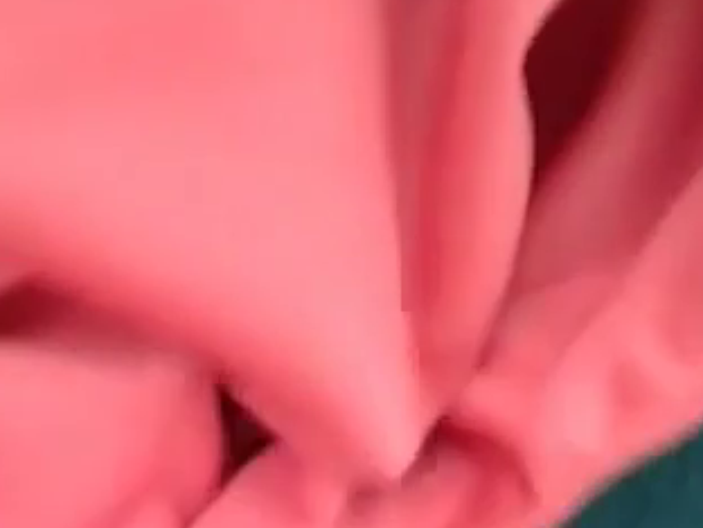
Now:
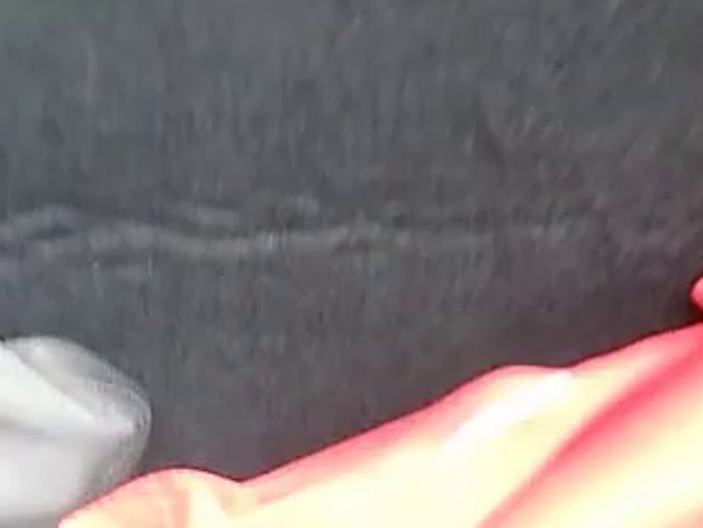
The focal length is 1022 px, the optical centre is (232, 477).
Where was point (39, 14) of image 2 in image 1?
out of view
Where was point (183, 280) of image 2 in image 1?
out of view
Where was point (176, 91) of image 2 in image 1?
out of view
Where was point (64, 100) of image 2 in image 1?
out of view
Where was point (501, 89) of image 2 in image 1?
out of view
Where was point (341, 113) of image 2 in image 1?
out of view
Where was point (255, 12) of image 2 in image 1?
out of view
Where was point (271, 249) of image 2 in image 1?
out of view
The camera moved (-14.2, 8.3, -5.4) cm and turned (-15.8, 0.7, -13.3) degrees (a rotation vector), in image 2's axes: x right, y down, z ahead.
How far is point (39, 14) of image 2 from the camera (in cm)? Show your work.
Match in image 1: out of view, so can't triangulate
Depth by eye ≈ 20.2 cm
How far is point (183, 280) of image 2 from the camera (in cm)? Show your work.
Match in image 1: out of view, so can't triangulate
Depth by eye ≈ 23.0 cm
